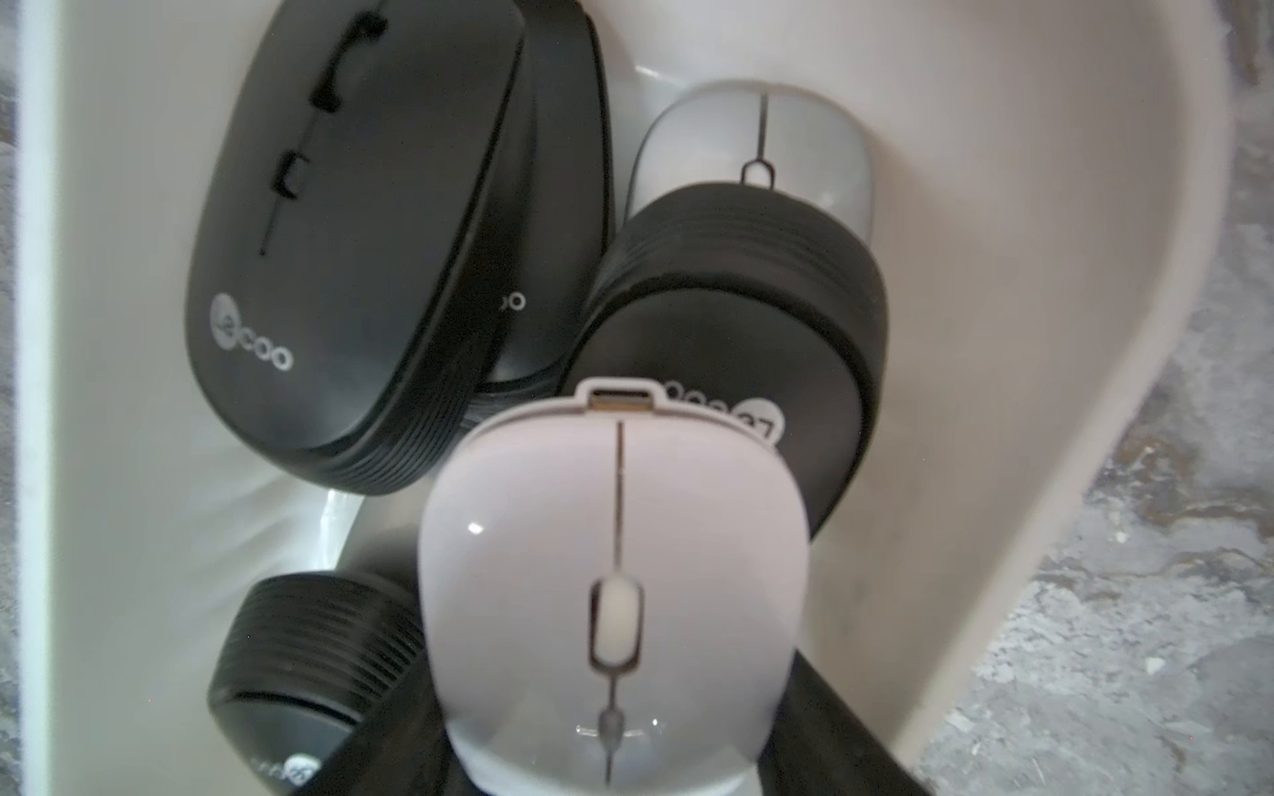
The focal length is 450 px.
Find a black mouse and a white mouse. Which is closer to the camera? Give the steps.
Black mouse: pixel (360, 225), depth: about 7.2 cm
White mouse: pixel (767, 136), depth: about 9.7 cm
Depths: 7.2 < 9.7
Closer to the camera: black mouse
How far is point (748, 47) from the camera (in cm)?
9.6
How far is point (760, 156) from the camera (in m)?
0.097
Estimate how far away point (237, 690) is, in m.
0.095
